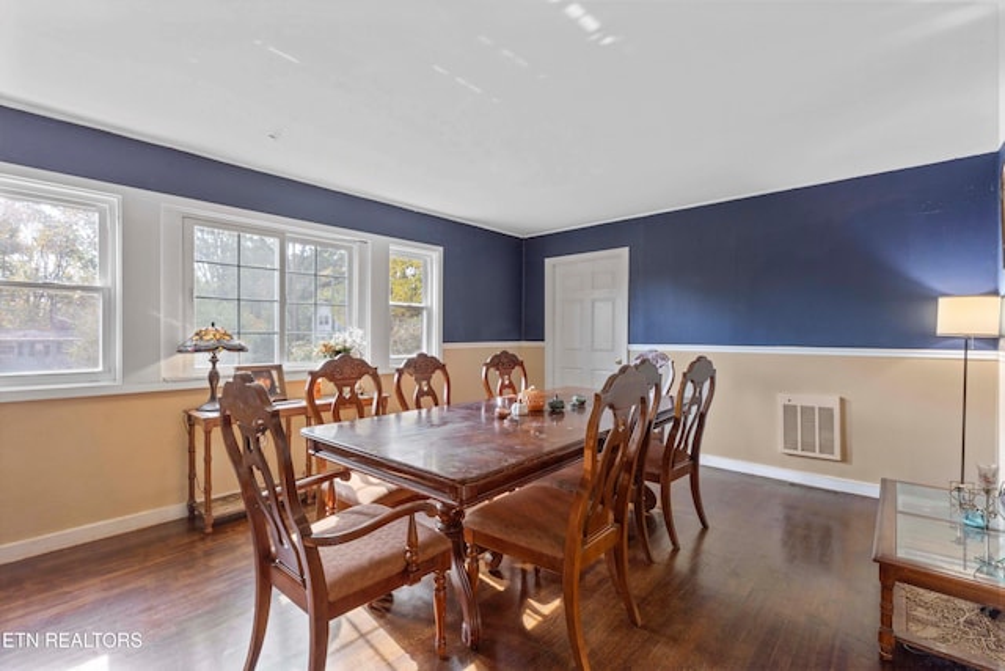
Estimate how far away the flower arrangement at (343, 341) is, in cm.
366.6
